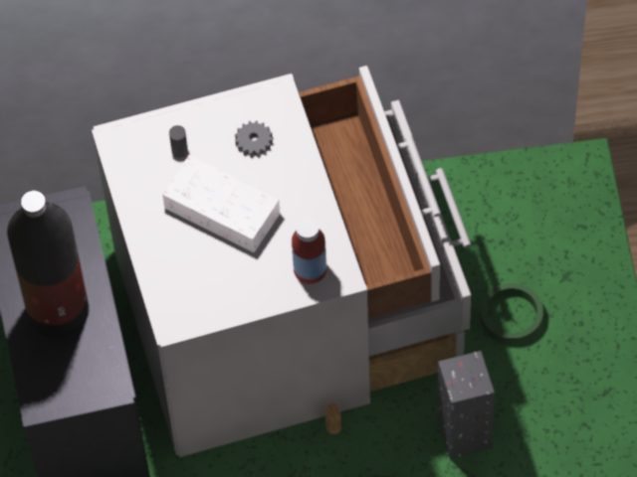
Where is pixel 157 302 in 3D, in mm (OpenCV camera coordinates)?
(-222, 89, 4014)

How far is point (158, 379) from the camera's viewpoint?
4.206 m

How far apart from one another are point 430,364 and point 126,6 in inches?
29.16

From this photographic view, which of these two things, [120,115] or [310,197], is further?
[120,115]

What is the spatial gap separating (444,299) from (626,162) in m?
1.331

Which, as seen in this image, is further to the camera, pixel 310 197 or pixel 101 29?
pixel 101 29

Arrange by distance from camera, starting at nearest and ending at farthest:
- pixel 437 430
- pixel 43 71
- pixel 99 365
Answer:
pixel 99 365 < pixel 437 430 < pixel 43 71

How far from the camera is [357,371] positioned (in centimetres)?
422.7

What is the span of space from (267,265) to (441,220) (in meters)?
0.311

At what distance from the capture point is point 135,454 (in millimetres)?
4162

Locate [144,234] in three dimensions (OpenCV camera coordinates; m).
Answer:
(-0.243, -0.006, 4.067)

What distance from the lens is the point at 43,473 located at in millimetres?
4146

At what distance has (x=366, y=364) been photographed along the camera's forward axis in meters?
4.216

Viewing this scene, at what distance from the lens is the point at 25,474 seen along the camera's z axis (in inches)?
168.97

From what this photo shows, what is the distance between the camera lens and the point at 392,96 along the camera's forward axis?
483.5 cm

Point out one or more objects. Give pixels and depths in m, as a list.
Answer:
- bottle (309, 251): 3.945 m

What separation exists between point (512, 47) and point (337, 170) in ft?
2.034

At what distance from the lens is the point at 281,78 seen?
418.4cm
